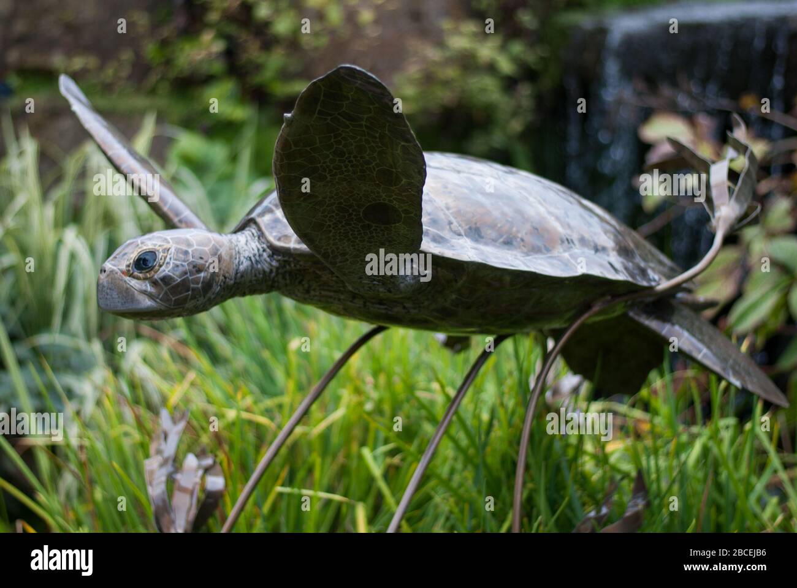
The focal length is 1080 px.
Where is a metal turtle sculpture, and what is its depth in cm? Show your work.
Pixel: (411, 249)
Edge pixels: (71, 105), (785, 400)
Apparent span = √((785 - 71)² + (400 - 105)²) = 773 px
Real span ≈ 70.0 cm
Distance from the camera = focal length · real span / apparent span = 1080 · 70.0 / 773 = 97.8 cm
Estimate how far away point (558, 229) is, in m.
1.03
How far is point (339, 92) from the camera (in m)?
0.82
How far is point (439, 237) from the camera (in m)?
0.96
